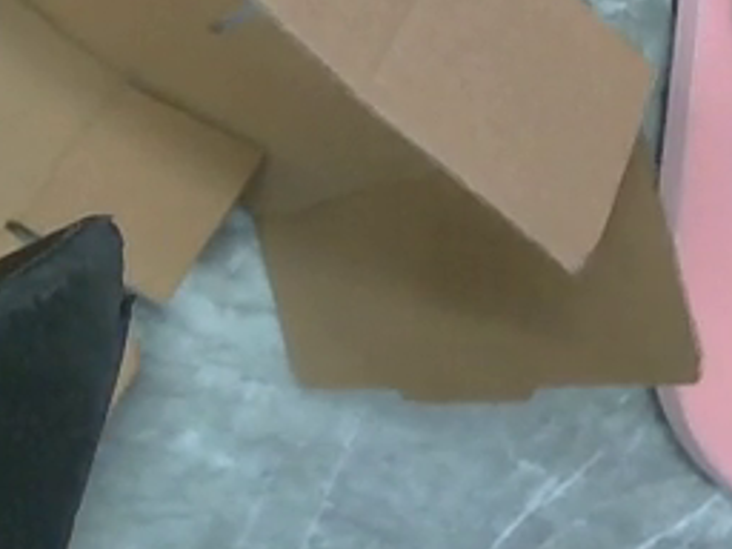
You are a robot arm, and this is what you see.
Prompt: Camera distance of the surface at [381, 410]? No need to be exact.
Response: Depth: 0.43 m.

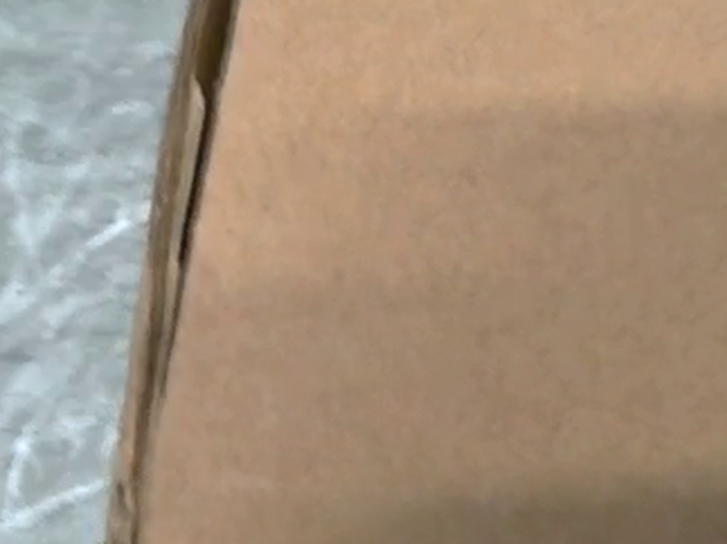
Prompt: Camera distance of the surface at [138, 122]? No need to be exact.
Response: Depth: 0.31 m.

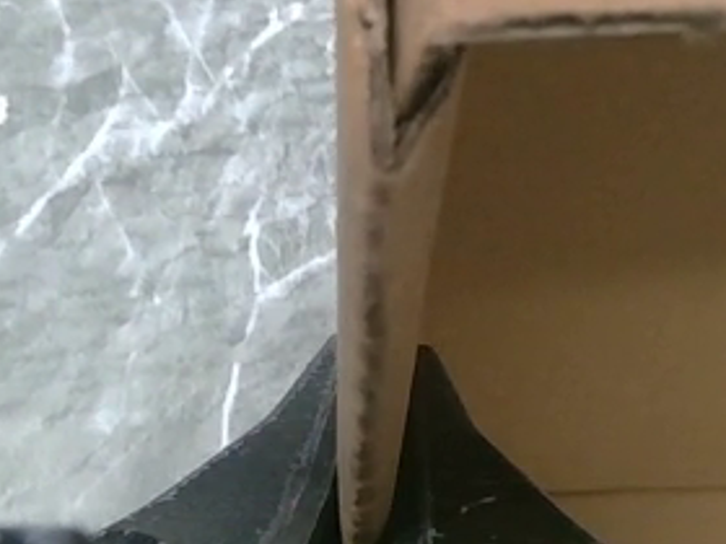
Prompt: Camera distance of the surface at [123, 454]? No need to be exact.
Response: Depth: 0.27 m.

